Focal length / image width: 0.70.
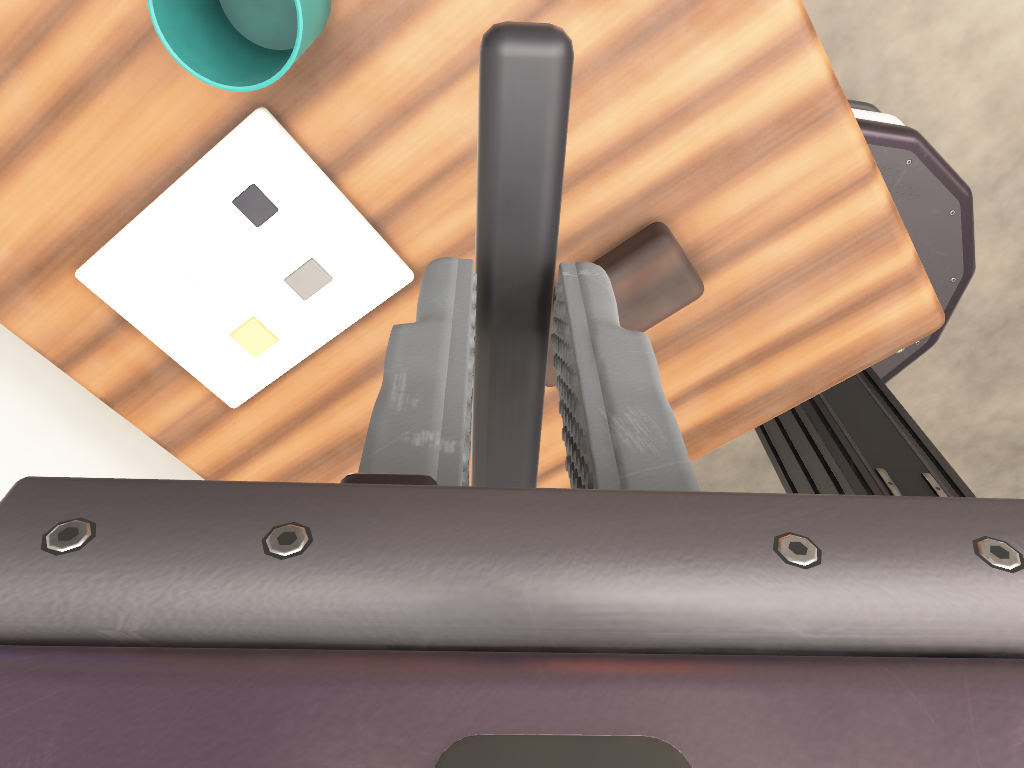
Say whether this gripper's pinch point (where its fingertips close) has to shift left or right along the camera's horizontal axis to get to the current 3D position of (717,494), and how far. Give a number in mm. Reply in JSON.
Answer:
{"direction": "right", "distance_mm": 22}

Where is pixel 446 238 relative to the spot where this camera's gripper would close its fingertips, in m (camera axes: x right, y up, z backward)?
(-0.044, 0.078, -0.322)

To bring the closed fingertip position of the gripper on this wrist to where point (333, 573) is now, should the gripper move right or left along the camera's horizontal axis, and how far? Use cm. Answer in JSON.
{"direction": "left", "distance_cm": 1.7}

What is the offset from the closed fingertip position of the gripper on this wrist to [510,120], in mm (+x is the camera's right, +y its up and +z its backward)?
(-1, 32, 23)

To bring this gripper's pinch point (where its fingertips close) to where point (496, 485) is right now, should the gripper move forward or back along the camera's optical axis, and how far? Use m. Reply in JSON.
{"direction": "forward", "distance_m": 0.029}

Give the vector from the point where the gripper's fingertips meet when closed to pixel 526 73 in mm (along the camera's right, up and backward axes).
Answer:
(2, 39, 27)

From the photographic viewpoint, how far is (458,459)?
4.02 inches

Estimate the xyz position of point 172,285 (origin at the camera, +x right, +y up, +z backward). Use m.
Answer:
(-0.226, 0.065, -0.485)

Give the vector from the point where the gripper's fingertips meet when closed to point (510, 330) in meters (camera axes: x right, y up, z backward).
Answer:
(-0.001, -0.007, -0.003)

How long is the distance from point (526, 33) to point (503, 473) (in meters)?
0.104

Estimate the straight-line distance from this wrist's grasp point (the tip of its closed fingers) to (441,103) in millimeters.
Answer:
315

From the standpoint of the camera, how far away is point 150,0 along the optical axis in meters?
0.324

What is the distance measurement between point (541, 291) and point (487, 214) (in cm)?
2.1

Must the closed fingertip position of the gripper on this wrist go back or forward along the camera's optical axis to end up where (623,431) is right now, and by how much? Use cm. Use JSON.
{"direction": "back", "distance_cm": 5.5}

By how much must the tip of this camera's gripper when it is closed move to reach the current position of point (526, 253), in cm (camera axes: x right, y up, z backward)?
(0.3, 0.9, 0.7)

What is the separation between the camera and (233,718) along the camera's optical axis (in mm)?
55

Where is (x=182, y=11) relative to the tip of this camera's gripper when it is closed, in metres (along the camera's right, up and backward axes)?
(-0.160, 0.162, -0.191)

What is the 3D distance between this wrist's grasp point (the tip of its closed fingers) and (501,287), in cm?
0.5

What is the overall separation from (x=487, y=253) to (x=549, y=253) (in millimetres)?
13

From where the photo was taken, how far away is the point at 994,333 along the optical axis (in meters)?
1.507
